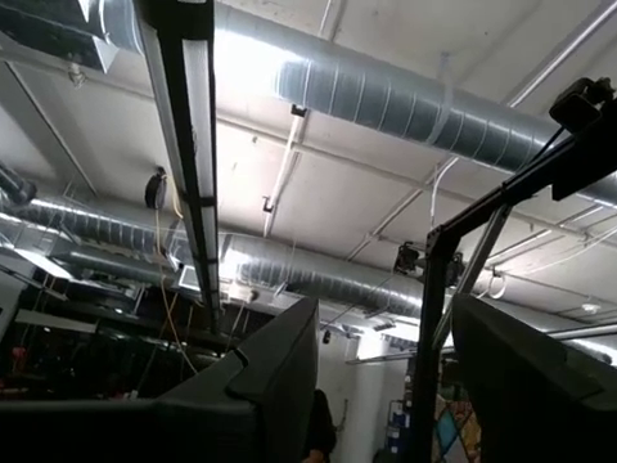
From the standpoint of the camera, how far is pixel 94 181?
4.50 metres

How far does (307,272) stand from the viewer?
4763mm

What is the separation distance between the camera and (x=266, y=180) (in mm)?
3648

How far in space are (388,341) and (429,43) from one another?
15.100 ft

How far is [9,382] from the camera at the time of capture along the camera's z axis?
17.075 ft

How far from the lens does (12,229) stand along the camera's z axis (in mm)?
5162

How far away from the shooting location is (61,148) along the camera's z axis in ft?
13.06

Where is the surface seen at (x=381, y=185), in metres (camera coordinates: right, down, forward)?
(0.580, -0.363, 3.283)

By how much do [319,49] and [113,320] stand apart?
17.062 feet

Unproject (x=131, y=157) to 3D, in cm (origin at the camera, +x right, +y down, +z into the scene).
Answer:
(-156.2, -65.7, 384.0)

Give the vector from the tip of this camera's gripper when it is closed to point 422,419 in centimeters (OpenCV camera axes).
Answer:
(18.2, 31.4, 61.0)

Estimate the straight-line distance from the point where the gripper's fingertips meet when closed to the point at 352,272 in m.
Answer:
4.78

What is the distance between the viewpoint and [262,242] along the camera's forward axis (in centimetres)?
483.3

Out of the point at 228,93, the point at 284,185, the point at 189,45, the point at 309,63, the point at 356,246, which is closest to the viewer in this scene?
the point at 189,45

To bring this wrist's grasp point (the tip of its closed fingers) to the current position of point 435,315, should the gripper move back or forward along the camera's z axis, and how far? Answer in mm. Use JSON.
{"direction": "forward", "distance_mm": 659}

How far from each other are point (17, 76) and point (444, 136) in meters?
3.03

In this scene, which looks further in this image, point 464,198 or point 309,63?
point 464,198

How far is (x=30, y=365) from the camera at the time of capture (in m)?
5.34

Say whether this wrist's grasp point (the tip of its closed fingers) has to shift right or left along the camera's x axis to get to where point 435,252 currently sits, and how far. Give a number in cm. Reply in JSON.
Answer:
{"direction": "right", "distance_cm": 23.2}

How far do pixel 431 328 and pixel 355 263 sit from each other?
417.9 cm

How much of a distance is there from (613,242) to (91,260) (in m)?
5.50

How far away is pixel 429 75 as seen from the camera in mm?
2167

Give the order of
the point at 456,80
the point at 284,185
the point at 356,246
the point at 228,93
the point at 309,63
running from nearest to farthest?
the point at 309,63 → the point at 456,80 → the point at 228,93 → the point at 284,185 → the point at 356,246

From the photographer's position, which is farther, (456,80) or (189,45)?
(456,80)

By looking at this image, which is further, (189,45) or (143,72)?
(143,72)

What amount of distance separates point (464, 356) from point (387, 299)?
191.95 inches

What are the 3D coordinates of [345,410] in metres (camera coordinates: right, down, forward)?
(0.477, 2.318, 5.328)
